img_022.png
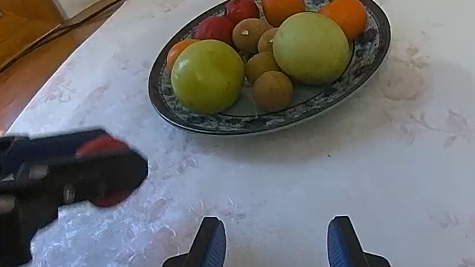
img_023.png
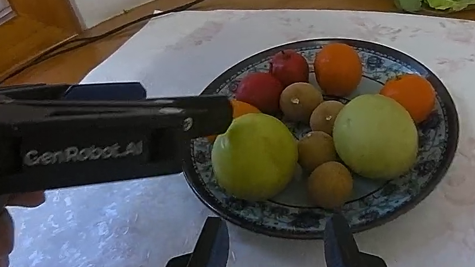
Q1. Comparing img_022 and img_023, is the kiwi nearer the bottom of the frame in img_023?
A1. Yes

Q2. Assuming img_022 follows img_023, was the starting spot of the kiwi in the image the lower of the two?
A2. Yes

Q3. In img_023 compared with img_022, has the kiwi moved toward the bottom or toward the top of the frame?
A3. Toward the bottom

